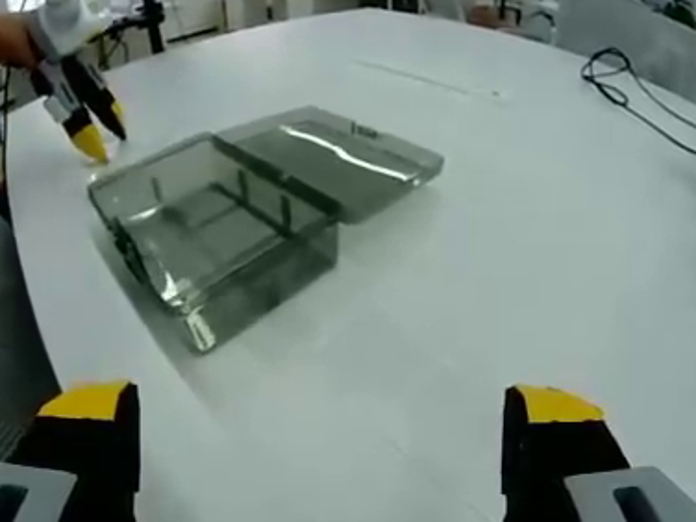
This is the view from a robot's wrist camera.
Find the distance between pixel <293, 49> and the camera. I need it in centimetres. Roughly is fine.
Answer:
Maybe 71 centimetres.
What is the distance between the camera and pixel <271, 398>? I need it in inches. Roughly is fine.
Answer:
Roughly 7 inches from the viewpoint.
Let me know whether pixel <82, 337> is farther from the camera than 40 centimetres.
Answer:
No
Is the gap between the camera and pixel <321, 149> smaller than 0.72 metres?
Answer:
Yes
